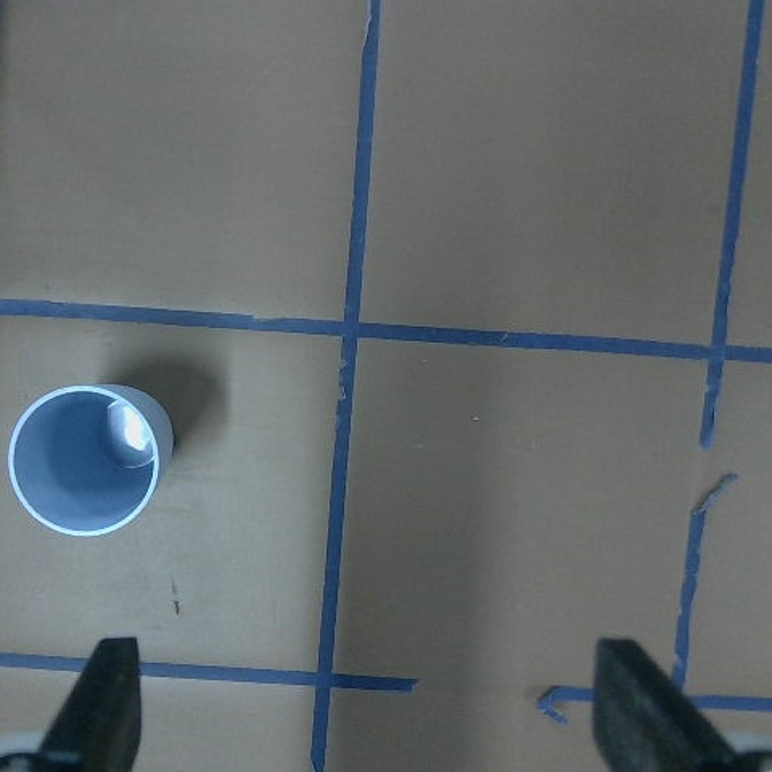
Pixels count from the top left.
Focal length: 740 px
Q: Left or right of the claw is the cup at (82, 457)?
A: left
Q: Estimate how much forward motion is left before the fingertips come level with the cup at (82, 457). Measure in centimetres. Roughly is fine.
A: about 29 centimetres
